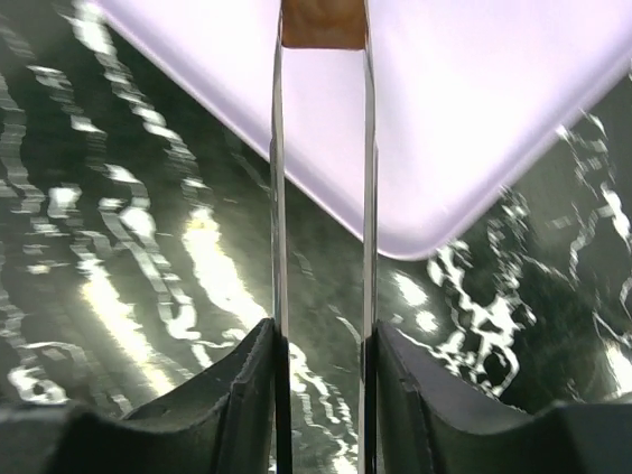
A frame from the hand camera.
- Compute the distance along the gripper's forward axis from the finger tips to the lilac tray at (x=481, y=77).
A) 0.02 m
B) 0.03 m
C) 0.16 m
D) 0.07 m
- C
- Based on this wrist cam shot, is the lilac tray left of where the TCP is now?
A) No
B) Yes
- A
